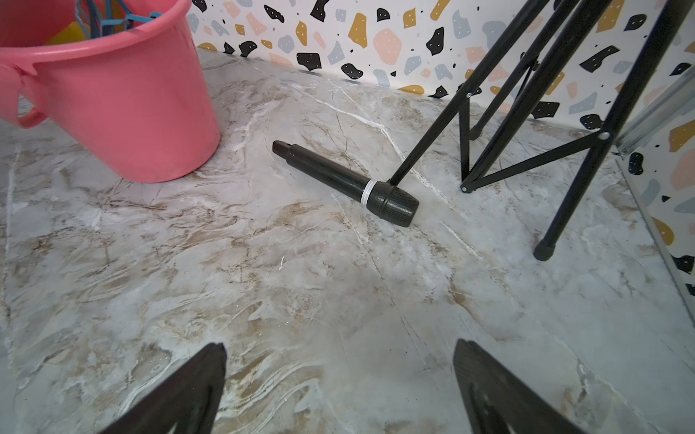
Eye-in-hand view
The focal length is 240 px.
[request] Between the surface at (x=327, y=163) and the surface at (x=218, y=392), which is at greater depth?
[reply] I think the surface at (x=327, y=163).
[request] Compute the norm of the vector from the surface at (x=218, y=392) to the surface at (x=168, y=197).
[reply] Straight line: 13.0 inches.
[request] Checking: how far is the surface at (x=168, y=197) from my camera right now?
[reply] Its depth is about 13.4 inches.
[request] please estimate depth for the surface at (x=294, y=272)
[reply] Looks like 11.6 inches.
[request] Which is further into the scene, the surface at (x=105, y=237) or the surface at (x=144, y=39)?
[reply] The surface at (x=105, y=237), by depth.
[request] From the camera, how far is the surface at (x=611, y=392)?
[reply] Somewhere near 9.7 inches.
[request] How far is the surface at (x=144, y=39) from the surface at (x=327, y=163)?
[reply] Roughly 8.6 inches.
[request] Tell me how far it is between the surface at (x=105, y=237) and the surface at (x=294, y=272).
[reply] Roughly 9.6 inches in a straight line.
